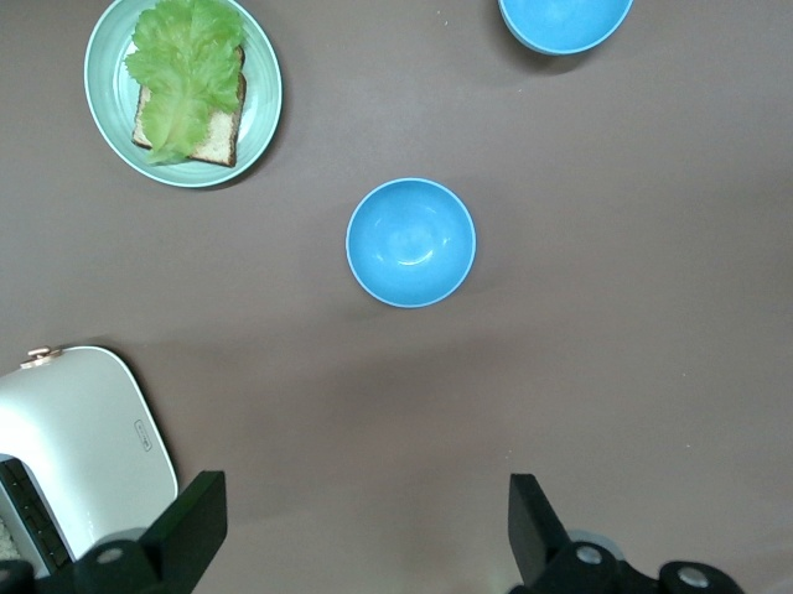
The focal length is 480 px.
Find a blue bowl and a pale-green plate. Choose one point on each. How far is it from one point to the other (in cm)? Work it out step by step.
Blue bowl: at (411, 235), depth: about 54.0 cm
Pale-green plate: at (112, 89), depth: about 50.2 cm
Difference across the image: about 35.1 cm
Depth difference = 54.0 - 50.2 = 3.8 cm
Straight-line distance = sqrt(difference across the image^2 + depth difference^2) = sqrt(35.1^2 + 3.8^2) = 35.3 cm
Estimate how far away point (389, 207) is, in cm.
52.5
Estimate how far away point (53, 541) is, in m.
0.474
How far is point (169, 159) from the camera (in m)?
0.509
